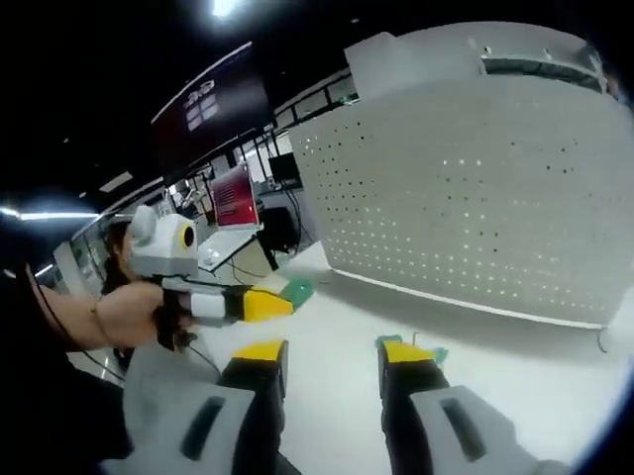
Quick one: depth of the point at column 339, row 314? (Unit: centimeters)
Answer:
41.5 centimeters, roughly.
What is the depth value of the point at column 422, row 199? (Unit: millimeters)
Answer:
Looks like 296 millimeters.
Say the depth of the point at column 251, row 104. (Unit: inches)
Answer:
Somewhere near 20.1 inches.
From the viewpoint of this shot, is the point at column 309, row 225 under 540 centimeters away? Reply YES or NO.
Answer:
YES
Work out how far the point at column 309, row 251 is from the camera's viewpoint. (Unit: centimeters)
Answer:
Roughly 72.1 centimeters.
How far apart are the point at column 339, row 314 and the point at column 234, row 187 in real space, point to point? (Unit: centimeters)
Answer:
roughly 63.3 centimeters
